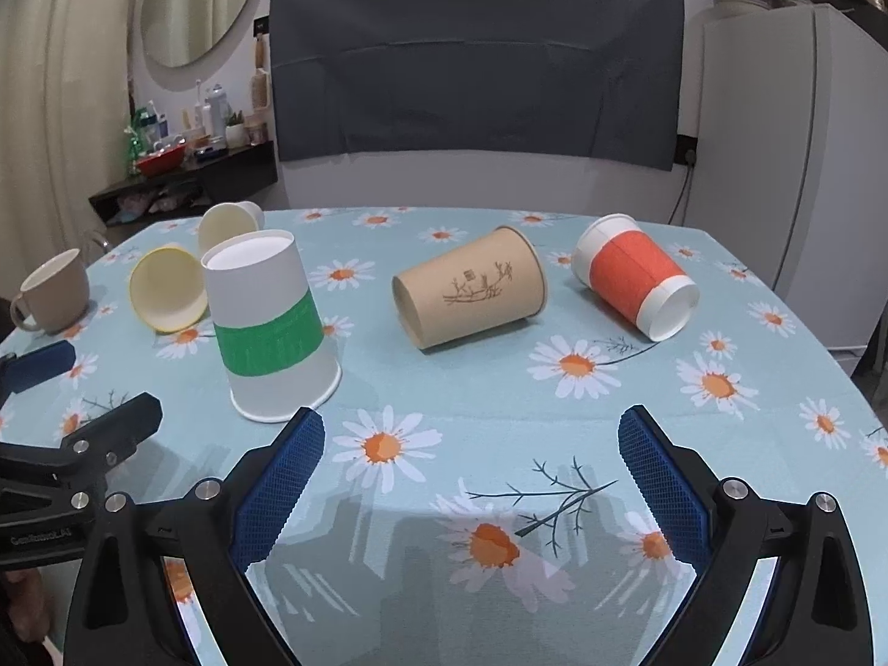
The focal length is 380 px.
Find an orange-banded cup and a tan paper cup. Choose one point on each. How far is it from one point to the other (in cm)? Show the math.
Orange-banded cup: pixel (615, 256), depth ≈ 26.3 cm
Tan paper cup: pixel (489, 281), depth ≈ 23.1 cm
Offset in the image plane ≈ 9.8 cm
Depth offset = 26.3 - 23.1 = 3.2 cm
Distance = sqrt(offset in the image plane^2 + depth offset^2) = sqrt(9.8^2 + 3.2^2) = 10.3 cm
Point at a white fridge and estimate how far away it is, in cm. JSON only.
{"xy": [767, 135], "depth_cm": 54.0}
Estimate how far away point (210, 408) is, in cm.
18.8
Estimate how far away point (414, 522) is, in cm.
14.4
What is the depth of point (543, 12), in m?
0.72
